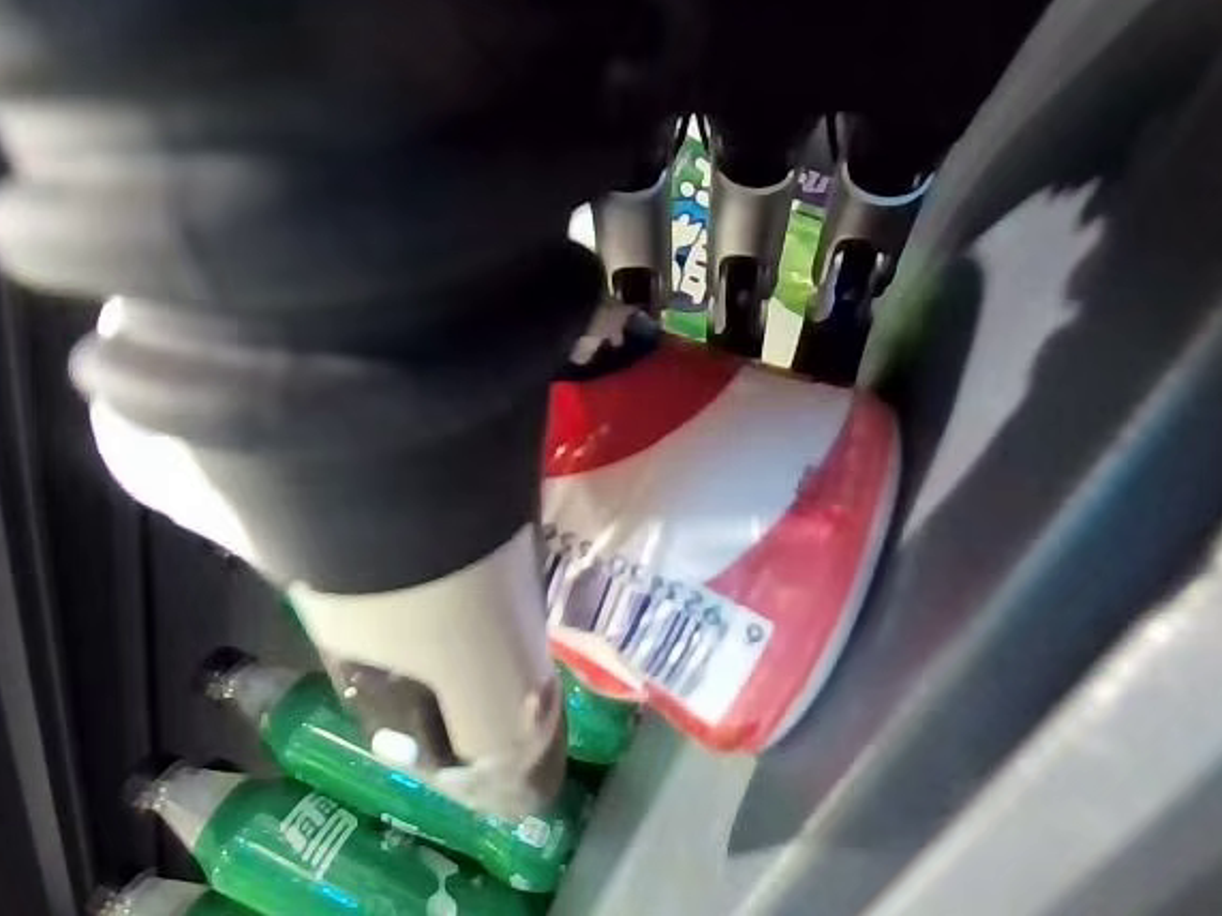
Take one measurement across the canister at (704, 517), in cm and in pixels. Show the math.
Real size ≈ 5.1 cm
Edges: (651, 707), (748, 363)
Size in the image = √((748 - 651)² + (707 - 363)²) = 357 px
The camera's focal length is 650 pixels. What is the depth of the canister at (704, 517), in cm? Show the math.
Distance from the camera = focal length · real size / size in the image = 650 · 5.1 / 357 = 9.3 cm
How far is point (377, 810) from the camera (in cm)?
26.0
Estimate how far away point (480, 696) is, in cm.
7.7
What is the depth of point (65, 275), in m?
0.050
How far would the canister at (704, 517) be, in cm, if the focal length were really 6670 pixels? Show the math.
Distance from the camera = focal length · real size / size in the image = 6670 · 5.1 / 357 = 95.3 cm
